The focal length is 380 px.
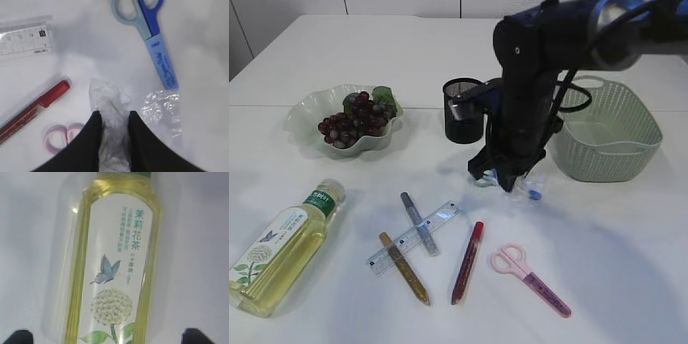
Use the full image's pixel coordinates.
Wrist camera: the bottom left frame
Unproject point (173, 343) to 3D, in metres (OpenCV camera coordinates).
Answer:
(0.050, 0.073, 0.332)

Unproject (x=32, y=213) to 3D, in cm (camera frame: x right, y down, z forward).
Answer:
(-6.8, -3.7, 31.6)

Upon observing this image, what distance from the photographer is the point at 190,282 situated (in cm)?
33.3

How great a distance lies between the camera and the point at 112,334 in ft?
0.862

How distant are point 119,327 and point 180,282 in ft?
0.298

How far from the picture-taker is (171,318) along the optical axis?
1.088ft

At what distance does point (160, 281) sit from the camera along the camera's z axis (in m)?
0.330

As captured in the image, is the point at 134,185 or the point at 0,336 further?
the point at 0,336

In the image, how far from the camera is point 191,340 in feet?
0.368

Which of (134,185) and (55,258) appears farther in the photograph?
(55,258)

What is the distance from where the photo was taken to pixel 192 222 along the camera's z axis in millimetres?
333

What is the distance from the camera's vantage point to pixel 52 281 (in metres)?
0.319

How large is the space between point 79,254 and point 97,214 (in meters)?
0.031

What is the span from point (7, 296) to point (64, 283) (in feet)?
0.158

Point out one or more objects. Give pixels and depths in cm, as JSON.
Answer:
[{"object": "bottle", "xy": [115, 252], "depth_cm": 26.2}]

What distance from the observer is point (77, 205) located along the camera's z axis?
32.0cm

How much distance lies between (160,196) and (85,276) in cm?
11.0
